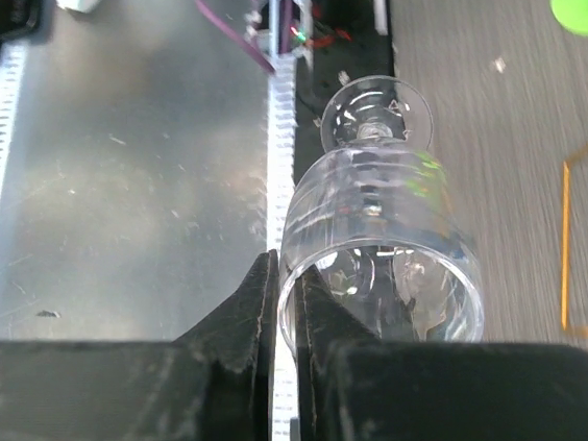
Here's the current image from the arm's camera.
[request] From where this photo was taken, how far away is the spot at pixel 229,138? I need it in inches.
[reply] The camera is 19.1 inches from the spot at pixel 229,138.
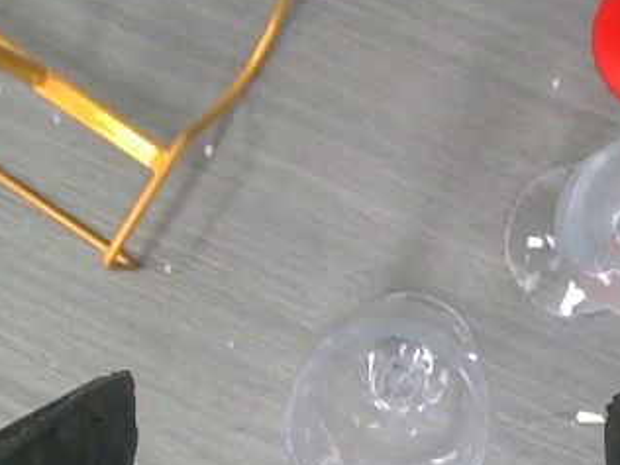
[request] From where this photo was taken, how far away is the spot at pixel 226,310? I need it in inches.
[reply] The camera is 16.9 inches from the spot at pixel 226,310.
